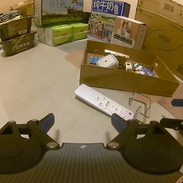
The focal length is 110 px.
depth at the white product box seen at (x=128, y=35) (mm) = 415
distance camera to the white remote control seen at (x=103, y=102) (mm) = 233
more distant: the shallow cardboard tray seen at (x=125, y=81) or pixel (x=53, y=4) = pixel (x=53, y=4)
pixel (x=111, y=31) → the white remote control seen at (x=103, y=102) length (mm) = 491
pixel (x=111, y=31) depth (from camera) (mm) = 534
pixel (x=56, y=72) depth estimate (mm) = 311
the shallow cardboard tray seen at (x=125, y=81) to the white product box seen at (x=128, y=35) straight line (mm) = 288
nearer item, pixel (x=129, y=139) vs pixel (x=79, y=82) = pixel (x=129, y=139)
